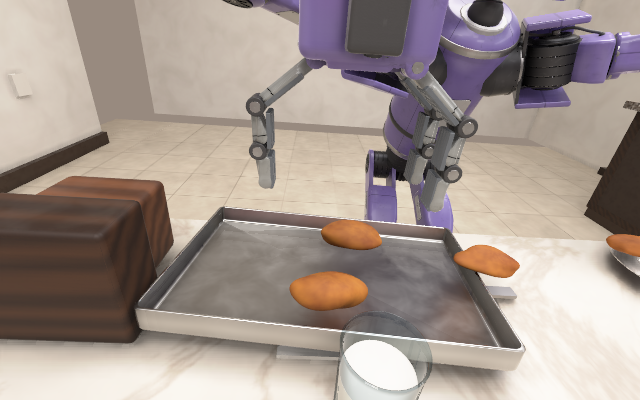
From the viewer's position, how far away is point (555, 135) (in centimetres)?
421.6

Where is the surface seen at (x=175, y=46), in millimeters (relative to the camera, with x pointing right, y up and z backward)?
(-1967, 2089, -4107)

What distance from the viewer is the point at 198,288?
0.426 metres

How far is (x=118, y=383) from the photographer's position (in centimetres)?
32.3

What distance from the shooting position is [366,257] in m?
0.524

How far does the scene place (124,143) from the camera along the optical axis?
3252 millimetres

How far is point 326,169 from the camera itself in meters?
2.994

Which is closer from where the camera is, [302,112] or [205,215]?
[205,215]

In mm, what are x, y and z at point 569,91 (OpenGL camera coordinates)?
(3329, 1448, -4027)

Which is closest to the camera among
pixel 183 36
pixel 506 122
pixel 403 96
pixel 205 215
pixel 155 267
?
pixel 155 267

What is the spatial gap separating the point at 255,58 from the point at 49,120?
2511 millimetres

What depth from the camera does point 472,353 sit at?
33.5cm

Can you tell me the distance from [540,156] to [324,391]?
4.660m

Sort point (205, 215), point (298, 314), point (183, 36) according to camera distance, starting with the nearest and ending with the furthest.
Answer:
point (298, 314) → point (205, 215) → point (183, 36)

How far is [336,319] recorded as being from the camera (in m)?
0.392

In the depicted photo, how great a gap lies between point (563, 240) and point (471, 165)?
304.9 centimetres

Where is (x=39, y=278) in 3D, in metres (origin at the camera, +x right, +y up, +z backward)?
(-0.289, -0.081, -0.311)

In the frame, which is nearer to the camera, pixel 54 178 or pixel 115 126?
pixel 54 178

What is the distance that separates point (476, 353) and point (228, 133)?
3905mm

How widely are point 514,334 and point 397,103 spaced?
0.678 m

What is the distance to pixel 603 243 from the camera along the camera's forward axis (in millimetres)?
647

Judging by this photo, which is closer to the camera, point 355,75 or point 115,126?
point 355,75

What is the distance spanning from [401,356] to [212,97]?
4.756m
